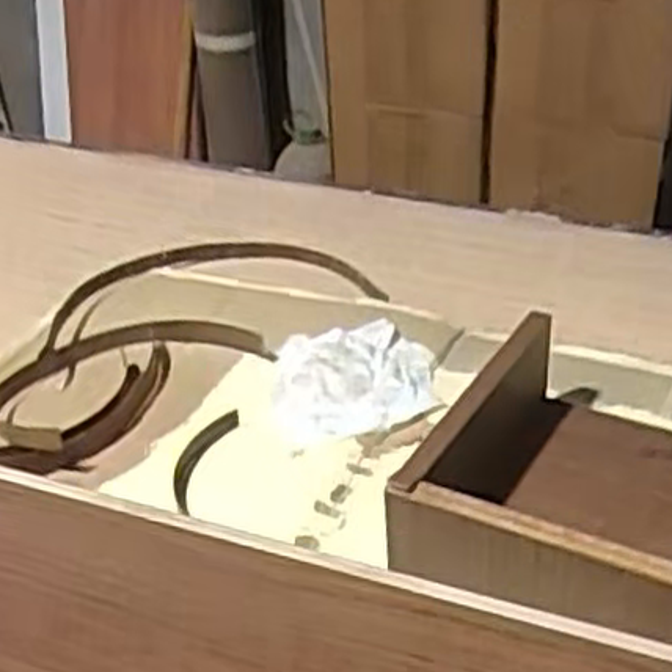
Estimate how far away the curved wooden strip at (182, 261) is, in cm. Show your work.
Endpoints: (42, 348), (387, 293)
True size ≈ 41.9 cm
Size in the image = sqrt((387 - 42)^2 + (348 - 293)^2) = 349 px
Focal length ≈ 1110 px
Distance = focal length * true size / size in the image = 1110 * 41.9 / 349 = 133.3 cm
